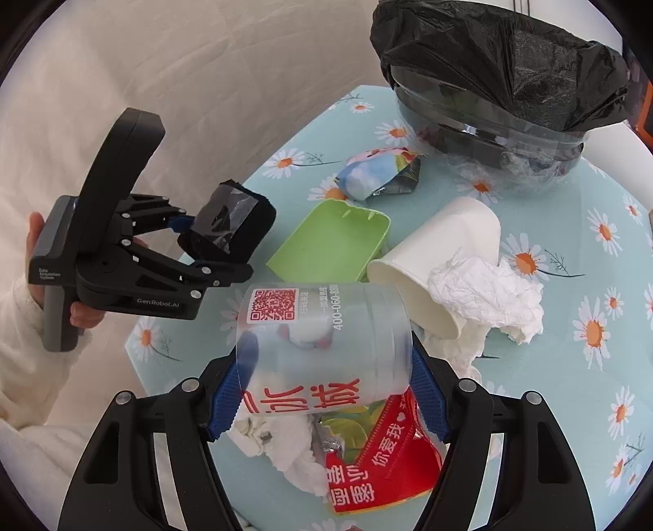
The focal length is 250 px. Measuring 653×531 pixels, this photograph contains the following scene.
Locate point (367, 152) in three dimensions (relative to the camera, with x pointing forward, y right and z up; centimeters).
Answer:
(25.6, 4.6, 13.3)

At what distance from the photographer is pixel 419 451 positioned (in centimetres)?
12.8

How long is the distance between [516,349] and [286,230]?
9.53 inches

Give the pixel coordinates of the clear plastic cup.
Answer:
[327, 339]

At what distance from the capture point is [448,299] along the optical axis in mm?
117

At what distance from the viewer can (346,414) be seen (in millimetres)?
145

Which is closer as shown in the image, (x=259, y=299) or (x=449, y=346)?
(x=259, y=299)

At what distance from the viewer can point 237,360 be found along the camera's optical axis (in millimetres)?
93

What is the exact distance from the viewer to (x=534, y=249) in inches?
6.88

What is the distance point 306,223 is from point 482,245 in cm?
14.0

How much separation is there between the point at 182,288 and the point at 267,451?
12.7cm

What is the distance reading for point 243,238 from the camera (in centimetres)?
19.0

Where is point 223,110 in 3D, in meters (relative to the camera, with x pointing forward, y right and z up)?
(0.411, -0.211, 0.332)

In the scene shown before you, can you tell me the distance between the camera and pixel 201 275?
154 millimetres

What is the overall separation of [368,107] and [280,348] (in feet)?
1.274

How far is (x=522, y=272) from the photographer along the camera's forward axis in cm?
17.1

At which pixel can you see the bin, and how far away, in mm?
(502,102), 111 mm

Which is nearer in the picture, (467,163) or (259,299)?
(259,299)

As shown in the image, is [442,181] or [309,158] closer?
[442,181]
